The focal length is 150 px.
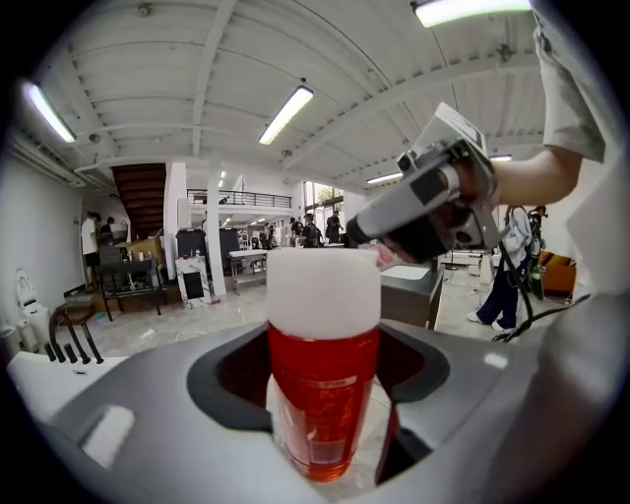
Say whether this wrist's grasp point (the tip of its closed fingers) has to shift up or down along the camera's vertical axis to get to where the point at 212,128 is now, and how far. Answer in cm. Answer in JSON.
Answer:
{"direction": "up", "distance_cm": 184.6}

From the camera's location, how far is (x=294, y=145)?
2.58 meters

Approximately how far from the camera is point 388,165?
10.992ft

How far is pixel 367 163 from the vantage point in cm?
347.3

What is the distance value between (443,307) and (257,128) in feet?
13.41

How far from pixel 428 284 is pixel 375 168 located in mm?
3857

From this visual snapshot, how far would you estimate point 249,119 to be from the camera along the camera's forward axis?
169.9 cm

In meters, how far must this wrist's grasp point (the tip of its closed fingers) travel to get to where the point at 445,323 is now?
2.23

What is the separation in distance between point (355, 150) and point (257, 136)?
2.04 m

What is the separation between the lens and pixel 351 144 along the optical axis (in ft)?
8.55

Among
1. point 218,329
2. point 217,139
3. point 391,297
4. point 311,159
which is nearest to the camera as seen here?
point 391,297

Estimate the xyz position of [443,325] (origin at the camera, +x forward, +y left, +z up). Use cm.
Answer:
(137.9, -155.1, -93.7)

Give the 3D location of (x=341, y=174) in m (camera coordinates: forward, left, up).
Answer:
(4.241, -0.721, 2.307)

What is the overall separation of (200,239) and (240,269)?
1.07 m

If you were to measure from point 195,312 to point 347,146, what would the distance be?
405.5 centimetres

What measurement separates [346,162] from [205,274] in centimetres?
390.4

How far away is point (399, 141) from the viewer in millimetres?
2343

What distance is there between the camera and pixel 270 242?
4.03m

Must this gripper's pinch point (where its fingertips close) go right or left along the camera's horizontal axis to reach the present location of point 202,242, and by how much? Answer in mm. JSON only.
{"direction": "left", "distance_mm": 2253}

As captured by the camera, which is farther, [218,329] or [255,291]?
[255,291]

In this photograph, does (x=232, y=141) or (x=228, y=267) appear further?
(x=228, y=267)

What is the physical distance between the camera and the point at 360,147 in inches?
106.73

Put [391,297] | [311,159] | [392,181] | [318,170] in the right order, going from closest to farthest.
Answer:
[391,297]
[311,159]
[318,170]
[392,181]

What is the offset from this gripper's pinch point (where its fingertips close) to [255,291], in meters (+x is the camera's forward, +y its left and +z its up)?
(2.591, 1.219, -0.773)

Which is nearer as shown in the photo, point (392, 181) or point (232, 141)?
point (232, 141)

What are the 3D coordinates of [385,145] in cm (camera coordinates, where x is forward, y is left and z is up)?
(255.4, -141.2, 218.3)

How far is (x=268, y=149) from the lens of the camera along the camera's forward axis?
261.4 centimetres
